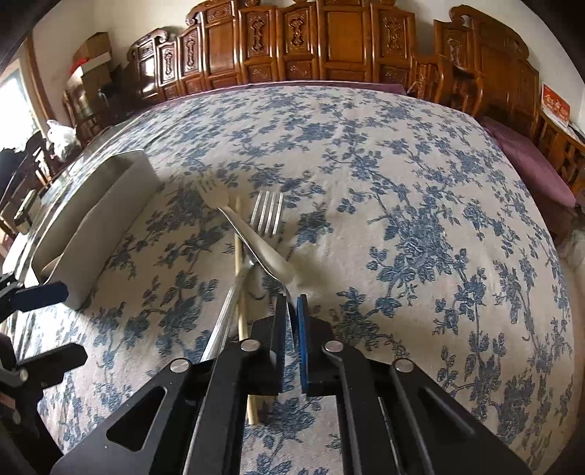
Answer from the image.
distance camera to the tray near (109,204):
17.9cm.
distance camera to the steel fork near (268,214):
19.0cm.
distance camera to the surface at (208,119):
38.5cm.
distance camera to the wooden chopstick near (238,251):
17.5cm.
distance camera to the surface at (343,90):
42.3cm.
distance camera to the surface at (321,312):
14.2cm.
